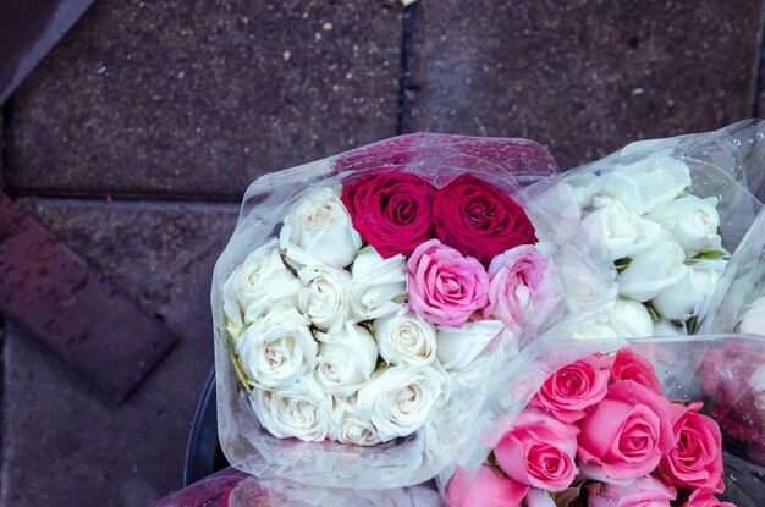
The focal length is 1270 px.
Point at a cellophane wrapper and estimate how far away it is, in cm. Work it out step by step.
Position in the image: (461, 387)
Edge pixels: (252, 472), (545, 153)
Size in pixels = √((545 - 252)² + (472 - 153)²) = 433 px
Physical size ≈ 26.7 cm
Depth = focal length × physical size / size in pixels = 1270 × 26.7 / 433 = 78.3 cm
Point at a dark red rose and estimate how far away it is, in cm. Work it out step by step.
Position in the image: (479, 219)
Edge pixels: (433, 199), (535, 242)
Size in pixels = √((535 - 433)² + (242 - 199)²) = 111 px
Physical size ≈ 6.7 cm
Depth = focal length × physical size / size in pixels = 1270 × 6.7 / 111 = 76.7 cm
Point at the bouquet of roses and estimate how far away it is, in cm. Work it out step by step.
Position in the image: (385, 307)
Edge pixels: (224, 439), (546, 171)
Size in pixels = √((546 - 224)² + (439 - 171)²) = 419 px
Physical size ≈ 24.9 cm
Depth = focal length × physical size / size in pixels = 1270 × 24.9 / 419 = 75.5 cm
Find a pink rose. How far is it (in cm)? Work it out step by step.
Position in the image: (626, 433)
Edge pixels: (593, 475), (655, 393)
Size in pixels = √((655 - 593)² + (475 - 393)²) = 103 px
Physical size ≈ 5.6 cm
Depth = focal length × physical size / size in pixels = 1270 × 5.6 / 103 = 69.0 cm
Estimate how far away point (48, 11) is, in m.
1.118
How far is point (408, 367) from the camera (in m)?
0.740
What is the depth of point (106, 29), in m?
1.140
